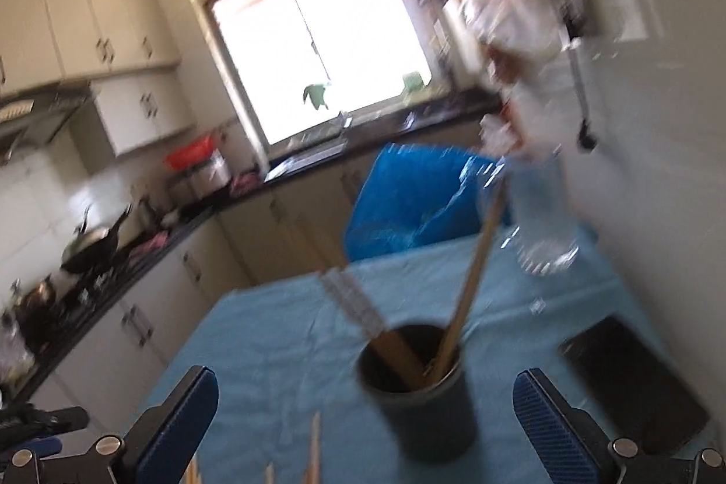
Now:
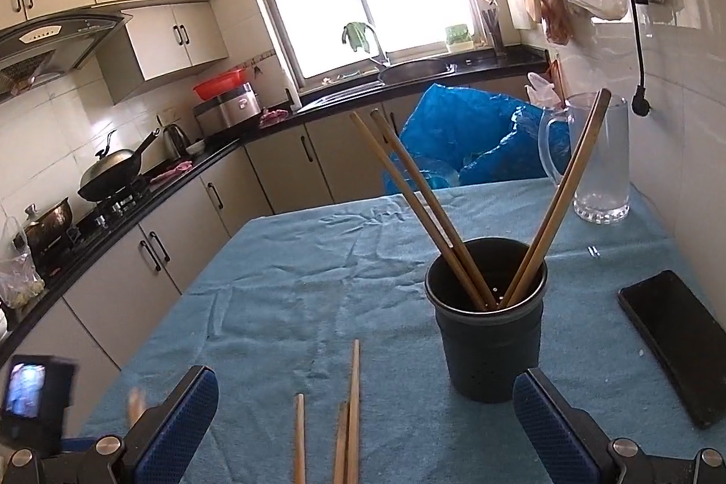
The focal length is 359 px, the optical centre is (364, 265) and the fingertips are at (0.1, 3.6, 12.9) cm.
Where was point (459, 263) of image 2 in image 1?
[386, 349]
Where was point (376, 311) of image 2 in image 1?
[334, 384]
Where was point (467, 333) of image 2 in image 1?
[399, 410]
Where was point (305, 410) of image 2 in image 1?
[274, 478]
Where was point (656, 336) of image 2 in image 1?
[600, 383]
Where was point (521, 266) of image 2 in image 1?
[441, 347]
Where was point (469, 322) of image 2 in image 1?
[397, 402]
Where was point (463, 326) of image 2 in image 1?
[393, 406]
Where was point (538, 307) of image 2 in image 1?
[458, 384]
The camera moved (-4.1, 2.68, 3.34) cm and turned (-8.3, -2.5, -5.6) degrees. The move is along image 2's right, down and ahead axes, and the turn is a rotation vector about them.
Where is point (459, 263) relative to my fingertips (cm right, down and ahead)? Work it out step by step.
Match in image 1: (386, 349)
Lens distortion: small
Corrected for the turn = (386, 349) rotated by (8.3, 2.5, 5.6) degrees = (395, 298)
Shift in x = 395 - 459 = -64 px
Pixels from centre = 395 - 364 = 31 px
Depth = (focal length * move right - pixels from centre * move ahead) / shift = (359 * (-4.1) - 31 * 3.34) / (-64) = (-1471.9 - 103.54) / (-64) = -1575.44 / (-64) = 24.6 cm
Right of the camera ~ 6.7 cm
Down from the camera ~ -0.1 cm
From the fingertips = (right, down, depth) - fingertips = (6.7, -0.1, 24.6) - (0.1, 3.6, 12.9) = (6.6, -3.7, 11.7) cm
If I closed now, would that point be between the fingertips? no
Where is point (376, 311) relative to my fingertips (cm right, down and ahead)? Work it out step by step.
Match in image 1: (334, 384)
Lens distortion: too large to triangulate
Estimated depth ~ 37.8 cm
Right of the camera = (x - centre x) * depth / focal length = (376 - 364) * 37.8 / 359 = 1.3 cm
Down from the camera = (y - centre y) * depth / focal length = (311 - 265) * 37.8 / 359 = 4.8 cm
From the fingertips = (right, down, depth) - fingertips = (1.3, 4.8, 37.8) - (0.1, 3.6, 12.9) = (1.2, 1.2, 24.9) cm
If I closed now, would that point be between the fingertips? no
